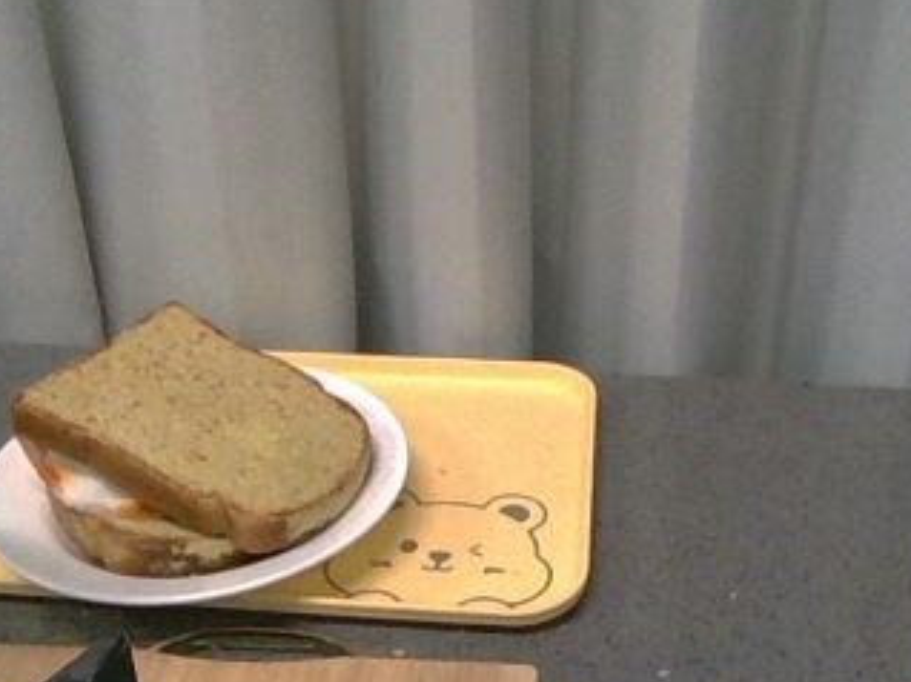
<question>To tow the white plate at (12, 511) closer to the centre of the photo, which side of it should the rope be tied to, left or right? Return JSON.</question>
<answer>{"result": "right"}</answer>
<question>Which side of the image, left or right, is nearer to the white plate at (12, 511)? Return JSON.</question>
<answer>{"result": "left"}</answer>
